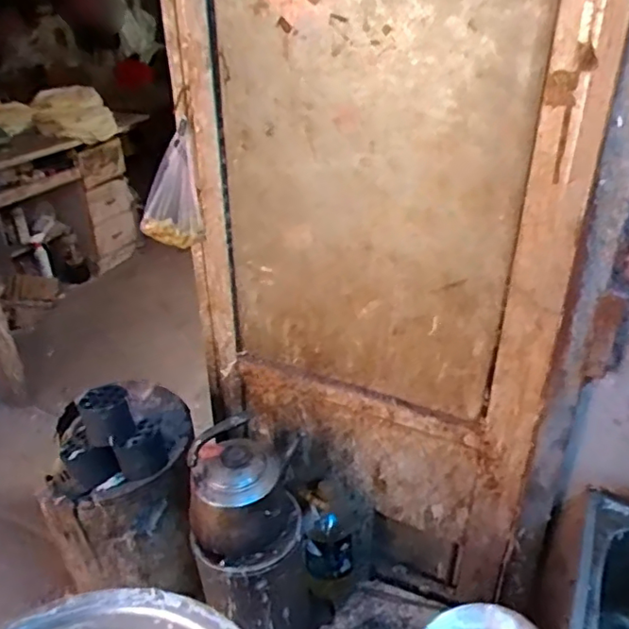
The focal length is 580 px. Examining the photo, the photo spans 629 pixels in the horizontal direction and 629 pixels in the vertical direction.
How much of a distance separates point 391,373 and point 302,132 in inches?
19.89

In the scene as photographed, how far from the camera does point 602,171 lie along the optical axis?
2.403 feet

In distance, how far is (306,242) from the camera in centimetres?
115.1

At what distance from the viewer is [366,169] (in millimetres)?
1036

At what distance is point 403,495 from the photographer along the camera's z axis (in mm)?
1342

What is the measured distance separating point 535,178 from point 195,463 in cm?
80.2

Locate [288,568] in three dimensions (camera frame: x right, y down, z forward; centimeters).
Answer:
(-5.5, 53.4, 122.7)

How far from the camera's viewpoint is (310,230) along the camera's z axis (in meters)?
1.13

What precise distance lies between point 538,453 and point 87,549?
0.95m

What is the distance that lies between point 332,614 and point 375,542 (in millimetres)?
197

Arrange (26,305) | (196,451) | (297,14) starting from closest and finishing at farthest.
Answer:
(297,14) < (196,451) < (26,305)

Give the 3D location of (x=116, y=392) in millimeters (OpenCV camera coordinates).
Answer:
(-407, 160, 1199)

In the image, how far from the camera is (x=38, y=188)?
2518 millimetres

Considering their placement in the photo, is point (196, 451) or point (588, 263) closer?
point (588, 263)

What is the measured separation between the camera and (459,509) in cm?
126.9

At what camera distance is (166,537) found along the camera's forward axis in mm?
1341

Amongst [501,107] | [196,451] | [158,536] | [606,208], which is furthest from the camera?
[158,536]

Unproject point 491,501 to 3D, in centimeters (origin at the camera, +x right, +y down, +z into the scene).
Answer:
(36.4, 38.5, 119.9)

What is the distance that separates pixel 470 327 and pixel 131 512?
809mm

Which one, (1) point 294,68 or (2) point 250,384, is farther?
(2) point 250,384

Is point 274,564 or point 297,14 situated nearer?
point 297,14

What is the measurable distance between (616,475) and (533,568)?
29.2cm

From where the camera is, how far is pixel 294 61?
3.323 ft
